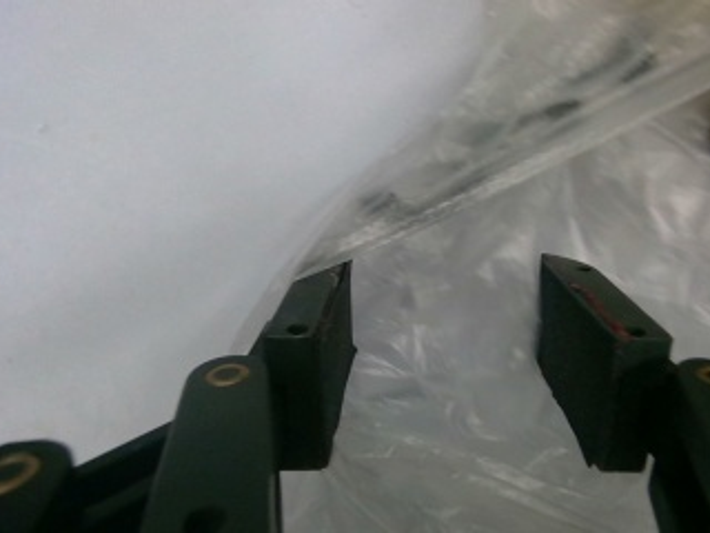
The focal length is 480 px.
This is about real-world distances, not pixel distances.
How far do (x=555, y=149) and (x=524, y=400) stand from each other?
5.4 centimetres

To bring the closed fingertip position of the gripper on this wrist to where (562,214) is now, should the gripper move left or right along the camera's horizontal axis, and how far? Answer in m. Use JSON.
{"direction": "right", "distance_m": 0.024}

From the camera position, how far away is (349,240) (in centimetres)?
10.2

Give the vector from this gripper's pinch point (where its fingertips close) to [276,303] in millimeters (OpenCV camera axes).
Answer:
(-39, 1, 8)

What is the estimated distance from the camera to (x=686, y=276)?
93mm

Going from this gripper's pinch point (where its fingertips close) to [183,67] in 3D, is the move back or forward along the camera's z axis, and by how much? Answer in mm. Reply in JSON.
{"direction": "forward", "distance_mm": 24}

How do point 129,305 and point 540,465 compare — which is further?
point 129,305

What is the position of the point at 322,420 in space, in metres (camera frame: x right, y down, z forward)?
(-0.005, 0.023, 0.074)

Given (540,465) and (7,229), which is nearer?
(540,465)

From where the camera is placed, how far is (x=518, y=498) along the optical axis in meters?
0.09

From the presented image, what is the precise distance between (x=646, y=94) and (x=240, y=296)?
0.348 ft

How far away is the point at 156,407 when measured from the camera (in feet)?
0.39

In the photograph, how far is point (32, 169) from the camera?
0.14m

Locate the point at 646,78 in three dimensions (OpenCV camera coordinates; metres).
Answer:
(0.066, -0.042, 0.103)

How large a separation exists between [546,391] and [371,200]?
54 millimetres

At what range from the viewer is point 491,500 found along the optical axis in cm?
8.9

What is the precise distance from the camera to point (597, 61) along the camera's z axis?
106mm

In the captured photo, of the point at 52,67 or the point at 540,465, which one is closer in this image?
the point at 540,465

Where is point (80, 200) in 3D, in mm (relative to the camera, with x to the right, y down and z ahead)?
(-72, -17, 133)

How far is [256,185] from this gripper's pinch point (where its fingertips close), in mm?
55

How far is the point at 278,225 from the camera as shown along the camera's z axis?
0.12m

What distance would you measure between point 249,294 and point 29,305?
0.06 m

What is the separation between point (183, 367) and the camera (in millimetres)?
121

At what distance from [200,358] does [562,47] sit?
11.3cm
